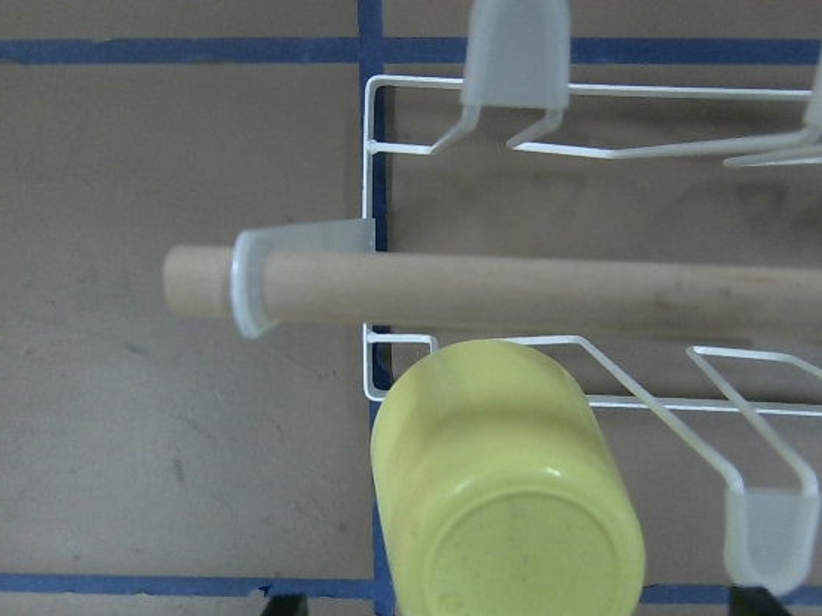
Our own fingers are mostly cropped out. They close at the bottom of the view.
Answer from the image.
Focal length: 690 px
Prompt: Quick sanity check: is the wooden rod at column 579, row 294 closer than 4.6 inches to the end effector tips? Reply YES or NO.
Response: YES

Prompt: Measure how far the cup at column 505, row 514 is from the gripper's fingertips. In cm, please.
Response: 2.8

